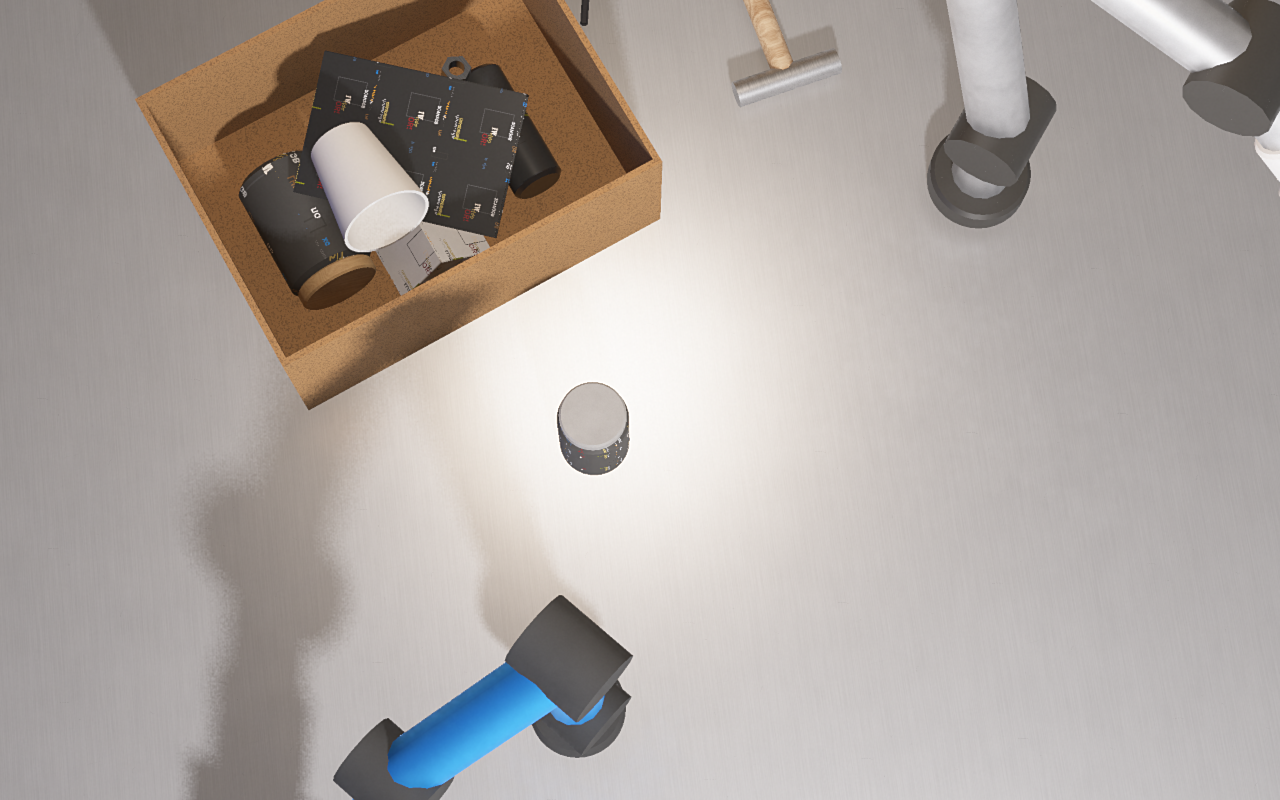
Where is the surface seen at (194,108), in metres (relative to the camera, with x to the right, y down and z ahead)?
(-0.433, -0.283, 2.228)

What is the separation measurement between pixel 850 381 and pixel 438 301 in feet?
1.373

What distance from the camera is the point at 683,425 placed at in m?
2.258

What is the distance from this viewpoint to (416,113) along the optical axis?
2.190m

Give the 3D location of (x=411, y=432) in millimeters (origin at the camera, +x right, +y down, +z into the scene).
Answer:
(-225, 32, 2256)

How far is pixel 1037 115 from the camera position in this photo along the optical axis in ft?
7.020

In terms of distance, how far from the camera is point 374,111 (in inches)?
86.50

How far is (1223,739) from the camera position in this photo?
218.6 cm

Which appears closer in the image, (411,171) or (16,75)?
(411,171)

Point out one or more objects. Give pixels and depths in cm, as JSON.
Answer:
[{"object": "hammer", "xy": [780, 61], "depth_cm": 232.2}, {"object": "jar", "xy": [303, 236], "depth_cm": 221.0}]

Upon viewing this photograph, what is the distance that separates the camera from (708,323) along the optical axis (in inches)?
89.89

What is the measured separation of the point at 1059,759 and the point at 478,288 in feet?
2.338

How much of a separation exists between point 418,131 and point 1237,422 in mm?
850

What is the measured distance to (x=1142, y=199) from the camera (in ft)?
7.596

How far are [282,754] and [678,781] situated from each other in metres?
0.377

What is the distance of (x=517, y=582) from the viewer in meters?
2.221
